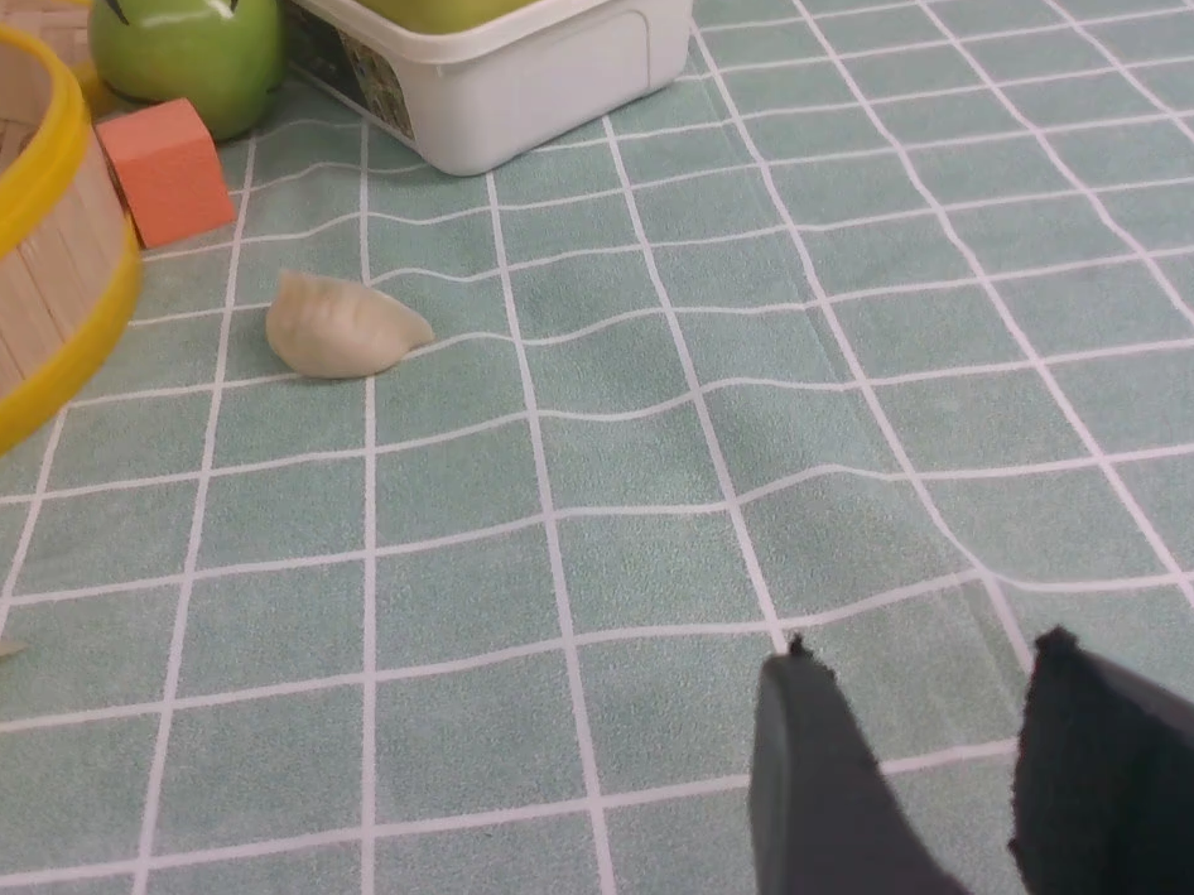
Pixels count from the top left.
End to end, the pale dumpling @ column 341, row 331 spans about 4.9 cm.
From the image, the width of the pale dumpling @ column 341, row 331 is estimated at 2.9 cm.
